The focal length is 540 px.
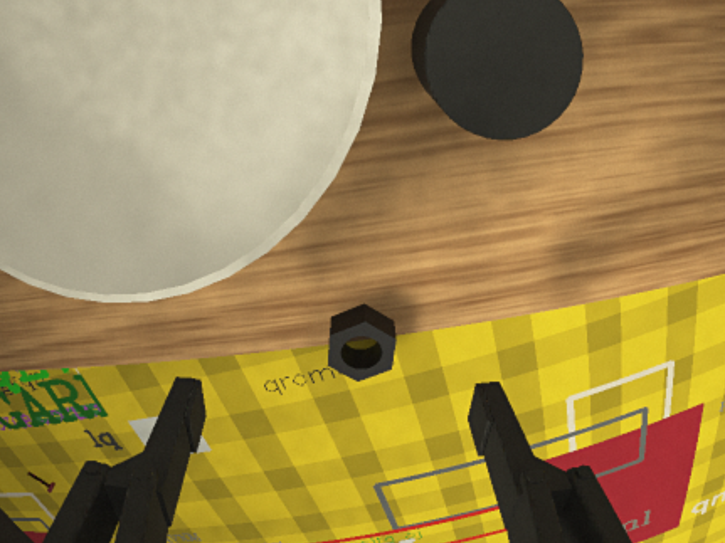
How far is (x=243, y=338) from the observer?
8.76 inches

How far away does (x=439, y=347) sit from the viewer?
0.229 meters

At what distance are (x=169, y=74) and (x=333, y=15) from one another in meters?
0.064

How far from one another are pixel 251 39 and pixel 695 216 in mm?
191

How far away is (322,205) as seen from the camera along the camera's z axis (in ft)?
0.641

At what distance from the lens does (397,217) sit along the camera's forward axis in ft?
0.651

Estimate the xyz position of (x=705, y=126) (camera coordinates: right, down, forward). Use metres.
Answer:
(0.139, -0.055, 0.183)

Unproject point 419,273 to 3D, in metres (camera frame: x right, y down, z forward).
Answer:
(0.022, 0.001, 0.210)

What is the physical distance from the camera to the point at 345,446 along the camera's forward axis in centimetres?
25.7

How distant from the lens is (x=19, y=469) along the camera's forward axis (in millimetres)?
273

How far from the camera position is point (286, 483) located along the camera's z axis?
27.0 centimetres

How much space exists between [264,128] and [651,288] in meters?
0.176

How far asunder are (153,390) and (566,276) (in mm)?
191

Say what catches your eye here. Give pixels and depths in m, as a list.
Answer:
- nut (365, 357): 0.221 m
- bowl (125, 47): 0.161 m
- cylinder (498, 56): 0.140 m

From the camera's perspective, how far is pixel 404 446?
258mm
